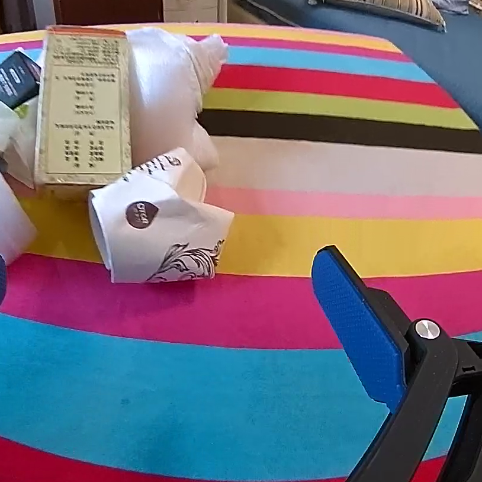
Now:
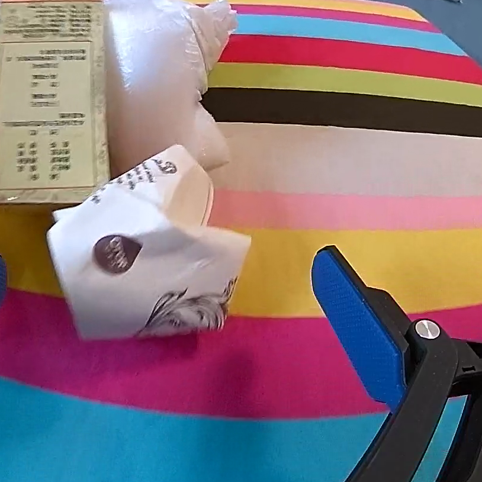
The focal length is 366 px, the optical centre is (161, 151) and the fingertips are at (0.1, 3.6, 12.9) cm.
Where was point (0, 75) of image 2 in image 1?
[51, 89]
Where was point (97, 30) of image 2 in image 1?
[123, 60]
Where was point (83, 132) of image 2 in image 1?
[113, 134]
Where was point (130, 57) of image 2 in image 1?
[147, 82]
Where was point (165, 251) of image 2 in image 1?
[175, 215]
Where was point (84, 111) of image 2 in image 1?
[114, 119]
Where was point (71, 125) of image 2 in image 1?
[104, 129]
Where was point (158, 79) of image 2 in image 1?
[167, 100]
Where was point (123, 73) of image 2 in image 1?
[142, 93]
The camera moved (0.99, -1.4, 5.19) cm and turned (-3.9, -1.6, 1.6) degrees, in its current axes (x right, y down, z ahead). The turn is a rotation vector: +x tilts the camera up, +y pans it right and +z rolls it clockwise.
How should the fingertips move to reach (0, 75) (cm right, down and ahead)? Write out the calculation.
In image 1: (51, 89)
Lens distortion: too large to triangulate
Estimated depth ≈ 13.8 cm
Right of the camera ≈ -6.6 cm
Down from the camera ≈ -3.1 cm
From the fingertips = (right, down, depth) - fingertips = (-6.6, -3.1, 13.8) - (0.1, 3.6, 12.9) = (-6.7, -6.7, 0.9) cm
Would the fingertips close on that exact spot? no
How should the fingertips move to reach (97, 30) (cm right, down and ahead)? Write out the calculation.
In image 1: (123, 60)
Lens distortion: small
Corrected for the turn = (123, 60) rotated by (3.9, 1.6, -1.6) degrees = (130, 34)
Disparity in x = 130 - 97 = 33 px
Pixels from centre = 130 - 161 = -31 px
Depth = (focal length × move right - pixels from centre × move ahead) / disparity = (366 × 0.99 - (-31) × 5.19) / 33 = (362.34 - (-160.89)) / 33 = 523.23 / 33 = 15.9 cm
Right of the camera ≈ -2.9 cm
Down from the camera ≈ -5.5 cm
From the fingertips = (right, down, depth) - fingertips = (-2.9, -5.5, 15.9) - (0.1, 3.6, 12.9) = (-3.0, -9.1, 3.0) cm
Would the fingertips close on that exact spot? no
